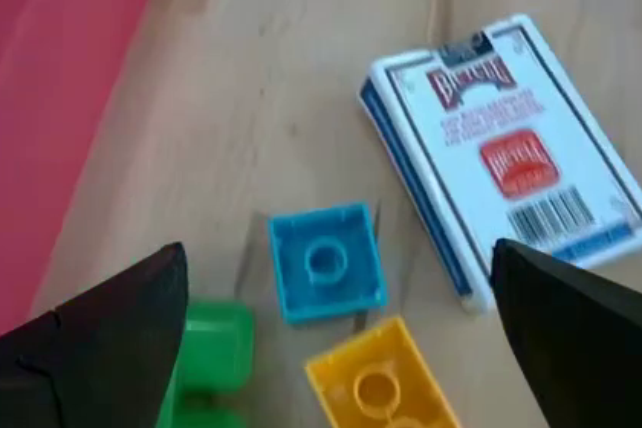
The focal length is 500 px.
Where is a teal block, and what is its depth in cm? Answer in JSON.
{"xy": [326, 265], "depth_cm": 15.2}
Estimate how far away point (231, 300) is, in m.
0.171
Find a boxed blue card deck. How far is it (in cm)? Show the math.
Pixel: (514, 158)
Opposite edges: (415, 202), (591, 113)
Size in pixels = sqrt((591 - 415)**2 + (202 - 113)**2) = 197 px
True size ~ 6.7 cm
Distance from the camera = focal length * true size / size in pixels = 500 * 6.7 / 197 = 17.0 cm
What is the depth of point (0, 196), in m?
0.143
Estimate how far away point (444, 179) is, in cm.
16.1
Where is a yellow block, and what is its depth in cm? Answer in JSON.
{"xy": [387, 396], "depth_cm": 13.9}
